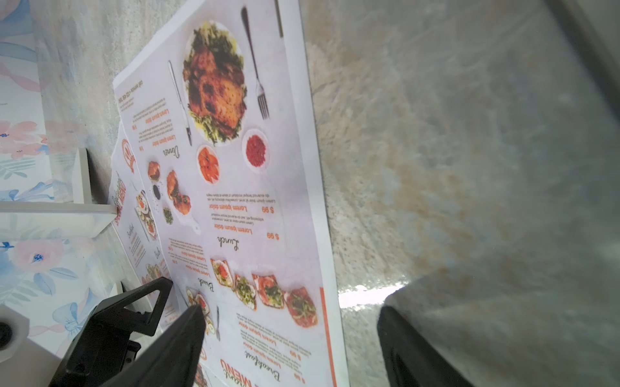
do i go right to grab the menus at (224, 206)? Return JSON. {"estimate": false}
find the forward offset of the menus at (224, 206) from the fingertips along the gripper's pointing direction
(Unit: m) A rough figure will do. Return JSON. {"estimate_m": 0.06}
